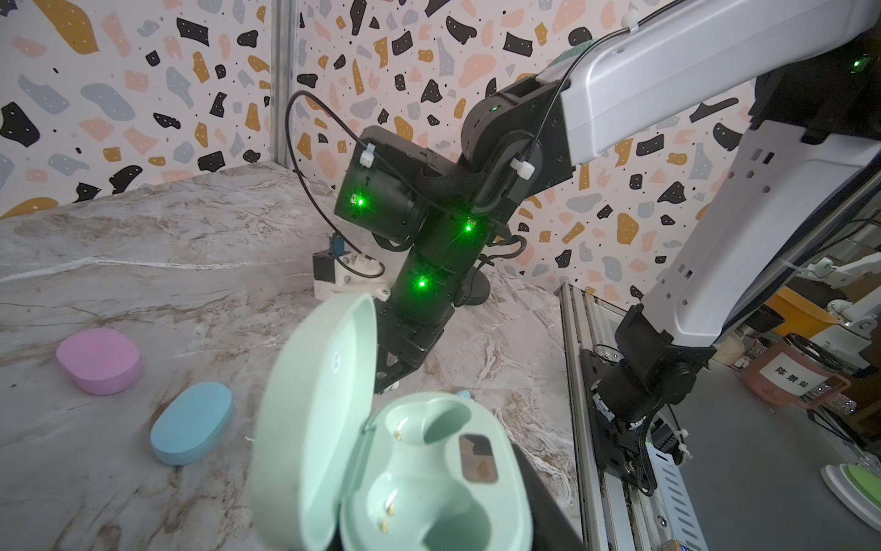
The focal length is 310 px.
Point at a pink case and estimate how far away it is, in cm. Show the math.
Position in the image: (99, 357)
Edges: (79, 332), (125, 388)
Size in pixels = √((125 - 79)² + (388 - 332)²) = 72 px
True size ≈ 6.3 cm
Depth = focal length · true size / size in pixels = 310 · 6.3 / 72 = 27.1 cm
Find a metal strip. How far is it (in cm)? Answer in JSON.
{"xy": [585, 462], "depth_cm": 36.1}
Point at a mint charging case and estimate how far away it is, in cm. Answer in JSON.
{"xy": [408, 477], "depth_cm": 6.8}
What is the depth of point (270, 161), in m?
0.697
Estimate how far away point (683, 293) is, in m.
0.316
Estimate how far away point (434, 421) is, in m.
0.086
